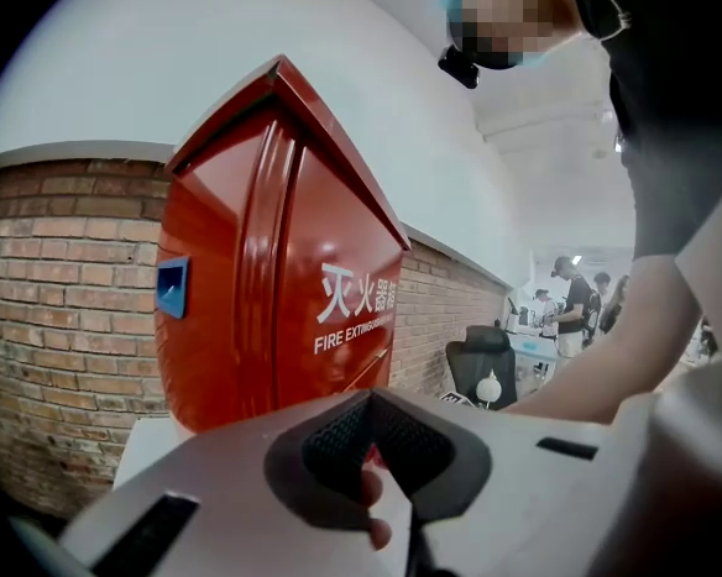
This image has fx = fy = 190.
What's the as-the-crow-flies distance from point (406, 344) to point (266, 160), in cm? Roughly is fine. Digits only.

98

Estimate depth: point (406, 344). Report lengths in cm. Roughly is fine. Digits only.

94

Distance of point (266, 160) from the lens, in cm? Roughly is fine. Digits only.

8

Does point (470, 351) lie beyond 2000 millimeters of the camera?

no

